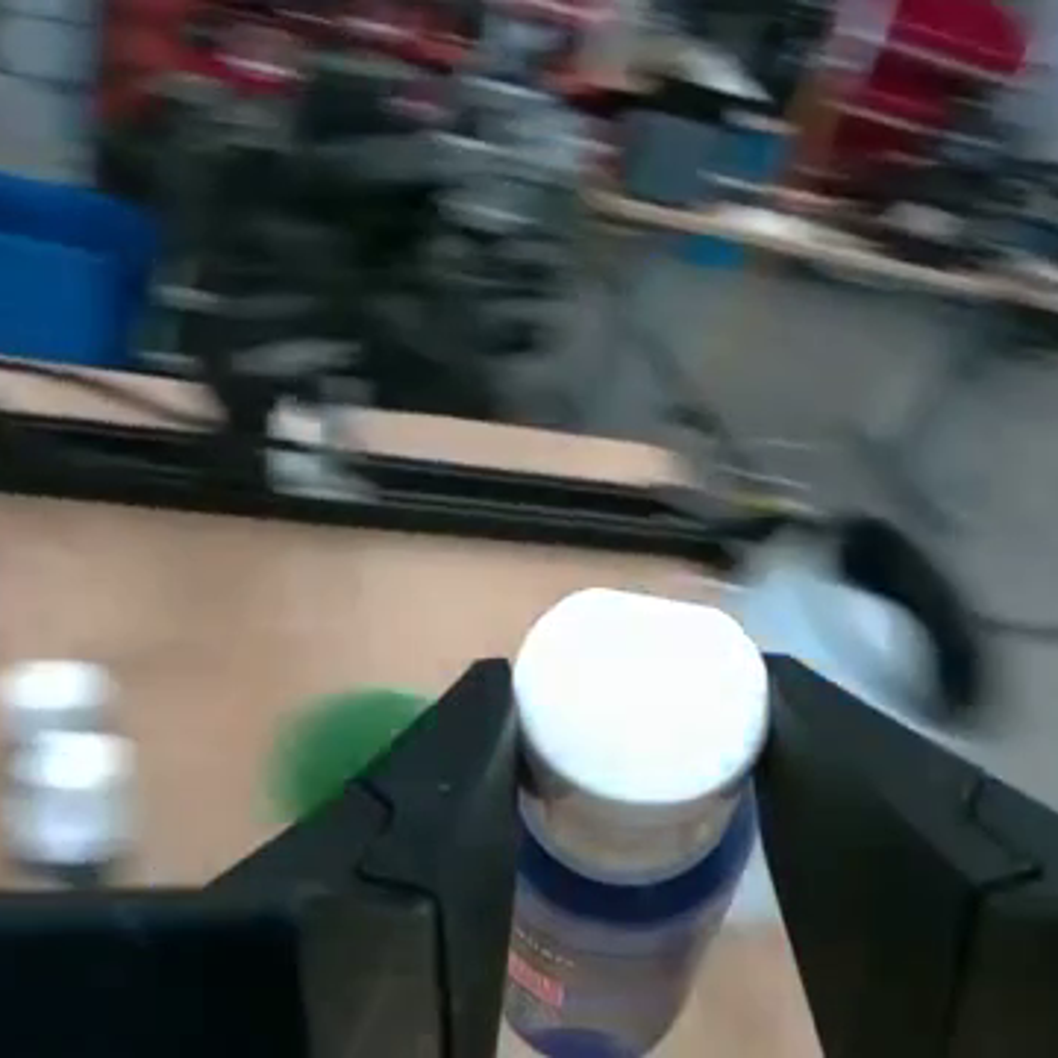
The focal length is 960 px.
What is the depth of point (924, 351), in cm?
399.3
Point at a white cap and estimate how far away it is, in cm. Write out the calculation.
Position in the image: (639, 671)
Opposite edges: (642, 595), (642, 877)
Span in pixels = 877 - 595 = 282 px
Real span: about 2.9 cm
Distance = focal length * real span / span in pixels = 960 * 2.9 / 282 = 9.9 cm
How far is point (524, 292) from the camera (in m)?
0.497
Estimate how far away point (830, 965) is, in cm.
8.1
